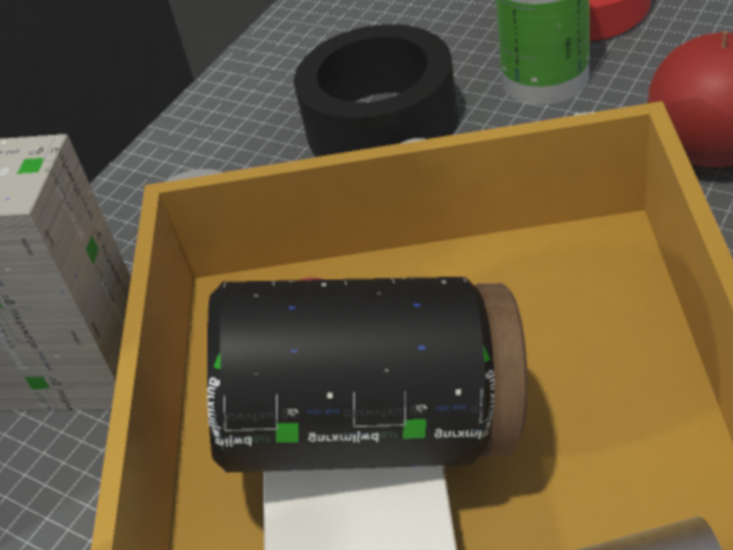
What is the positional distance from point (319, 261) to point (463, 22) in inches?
10.81

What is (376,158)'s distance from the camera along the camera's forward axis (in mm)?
587

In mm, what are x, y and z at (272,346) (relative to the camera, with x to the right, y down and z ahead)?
(-40, 30, 438)

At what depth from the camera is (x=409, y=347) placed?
443mm

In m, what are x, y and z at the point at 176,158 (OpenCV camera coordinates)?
(-0.139, -0.085, 0.743)

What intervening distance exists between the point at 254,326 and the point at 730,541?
0.773 feet

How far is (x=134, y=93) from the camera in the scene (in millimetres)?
1221

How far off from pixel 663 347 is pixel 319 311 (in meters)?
0.207

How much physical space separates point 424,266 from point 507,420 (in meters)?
0.185

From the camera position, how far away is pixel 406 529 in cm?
46.0

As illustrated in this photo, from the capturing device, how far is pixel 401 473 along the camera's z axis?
48.2cm

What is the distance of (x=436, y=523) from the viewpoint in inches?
18.14

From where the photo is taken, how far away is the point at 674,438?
0.512 metres

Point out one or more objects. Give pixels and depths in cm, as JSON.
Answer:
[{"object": "jar", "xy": [363, 373], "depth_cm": 43.9}]

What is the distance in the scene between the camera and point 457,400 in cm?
44.4
